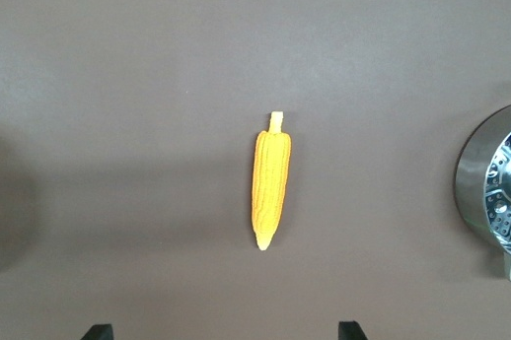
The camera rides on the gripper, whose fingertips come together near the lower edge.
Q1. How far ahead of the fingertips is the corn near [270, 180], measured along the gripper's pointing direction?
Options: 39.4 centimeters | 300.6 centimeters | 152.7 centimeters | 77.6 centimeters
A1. 39.4 centimeters

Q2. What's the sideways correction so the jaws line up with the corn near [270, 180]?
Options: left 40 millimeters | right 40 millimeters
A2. right 40 millimeters

